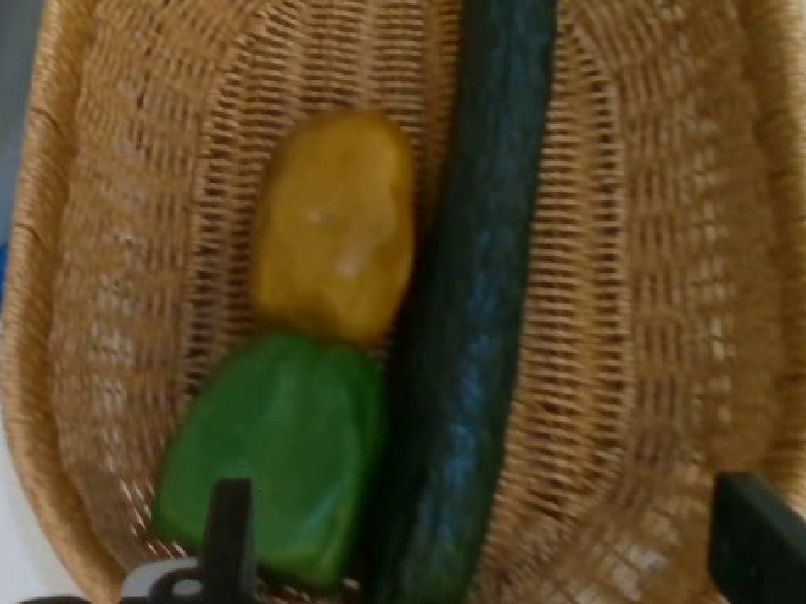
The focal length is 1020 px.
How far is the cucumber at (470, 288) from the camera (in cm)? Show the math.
True span: about 3.9 cm
Edge pixels: (414, 281), (523, 296)
Span in pixels = sqrt((523 - 414)^2 + (296 - 281)^2) = 110 px
Depth = focal length * true span / span in pixels = 1020 * 3.9 / 110 = 36.2 cm
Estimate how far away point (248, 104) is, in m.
0.43
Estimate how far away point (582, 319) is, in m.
0.39
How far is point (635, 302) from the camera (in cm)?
38.9
